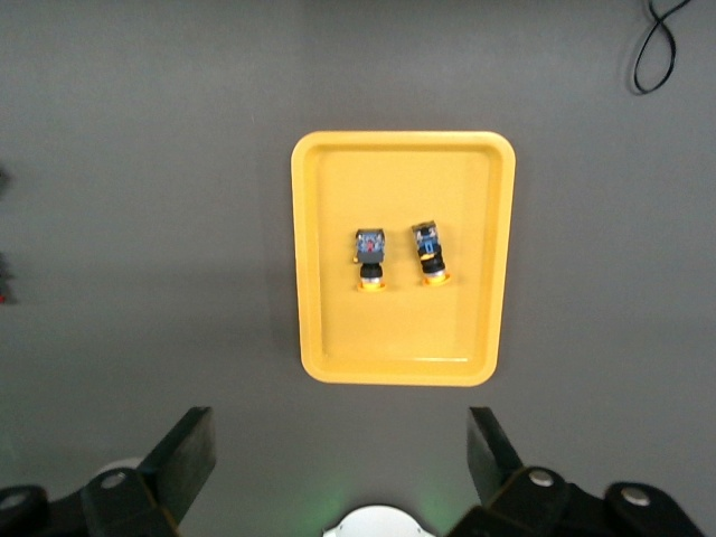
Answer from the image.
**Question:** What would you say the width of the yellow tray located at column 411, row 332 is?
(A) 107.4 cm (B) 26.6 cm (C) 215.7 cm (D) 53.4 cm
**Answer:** (B) 26.6 cm

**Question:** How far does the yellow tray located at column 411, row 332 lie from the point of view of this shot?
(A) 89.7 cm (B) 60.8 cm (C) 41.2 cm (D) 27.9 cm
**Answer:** (B) 60.8 cm

